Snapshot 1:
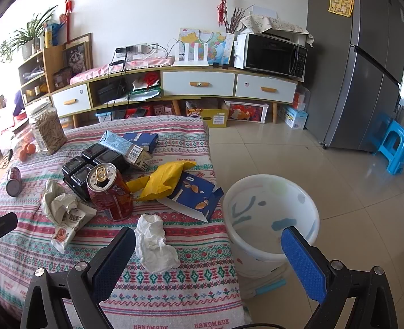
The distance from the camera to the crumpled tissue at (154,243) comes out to 19.6 cm.
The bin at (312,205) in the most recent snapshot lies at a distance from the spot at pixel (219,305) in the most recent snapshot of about 24.6 cm.
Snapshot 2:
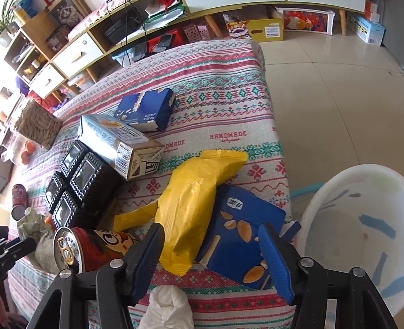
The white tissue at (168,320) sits 11.3 cm from the camera.
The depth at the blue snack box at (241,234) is 13.8 cm.
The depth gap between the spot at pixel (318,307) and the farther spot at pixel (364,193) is 14.5 cm.
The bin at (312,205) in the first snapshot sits 28.0 cm from the camera.
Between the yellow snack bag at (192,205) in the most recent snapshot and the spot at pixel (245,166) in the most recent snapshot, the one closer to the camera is the yellow snack bag at (192,205) in the most recent snapshot.
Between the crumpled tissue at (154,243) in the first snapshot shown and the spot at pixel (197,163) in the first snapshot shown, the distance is 20.4 cm.
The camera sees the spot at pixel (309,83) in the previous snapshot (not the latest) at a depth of 112.1 cm.
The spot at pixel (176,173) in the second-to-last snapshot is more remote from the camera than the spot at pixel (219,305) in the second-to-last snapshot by 11.5 cm.
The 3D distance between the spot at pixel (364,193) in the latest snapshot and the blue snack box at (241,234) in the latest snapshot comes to 20.0 cm.
